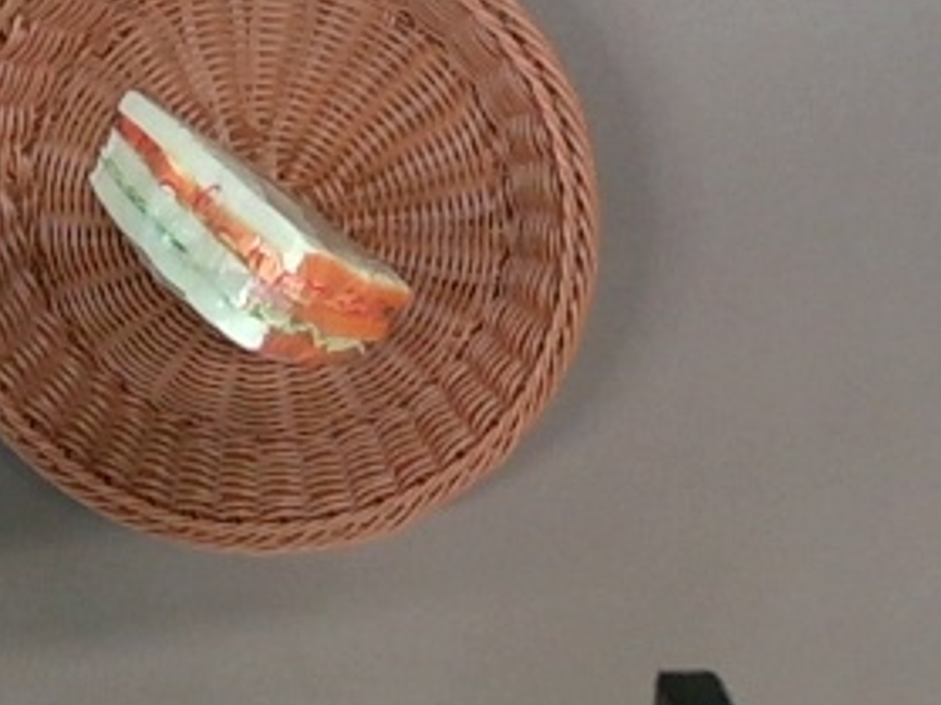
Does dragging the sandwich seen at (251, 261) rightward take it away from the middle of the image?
no

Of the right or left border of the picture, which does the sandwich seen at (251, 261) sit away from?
right

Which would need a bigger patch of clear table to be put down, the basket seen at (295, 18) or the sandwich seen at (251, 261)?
the basket

